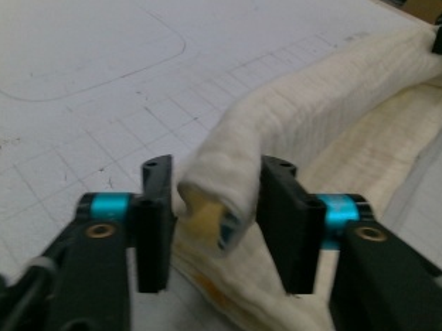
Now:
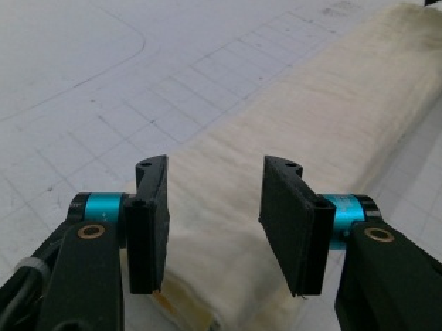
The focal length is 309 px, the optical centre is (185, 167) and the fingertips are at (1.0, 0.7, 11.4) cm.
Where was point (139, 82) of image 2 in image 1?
[181, 81]
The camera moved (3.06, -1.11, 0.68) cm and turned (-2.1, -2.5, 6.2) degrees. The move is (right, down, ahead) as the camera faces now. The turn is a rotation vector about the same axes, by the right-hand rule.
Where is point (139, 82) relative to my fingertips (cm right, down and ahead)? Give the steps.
Match in image 1: (181, 81)
Lens distortion: small
With the camera's turn undone = (181, 81) rotated by (2.1, 2.5, -6.2) degrees = (185, 69)
Parallax in x = 185 - 139 = 46 px
Pixels from centre = 185 - 185 = 0 px
Depth = (focal length × move right - pixels from centre × move ahead) / parallax = (309 × 3.06 - 0 × 0.68) / 46 = (945.54 - 0) / 46 = 945.54 / 46 = 20.6 cm
Right of the camera = (x - centre x) × depth / focal length = (139 - 185) × 20.6 / 309 = -3.1 cm
Down from the camera = (y - centre y) × depth / focal length = (82 - 167) × 20.6 / 309 = -5.7 cm
Offset = (right, down, depth) - fingertips = (-3.1, -5.7, 20.6) - (1.0, 0.7, 11.4) = (-4.1, -6.4, 9.2) cm
Between the fingers? no
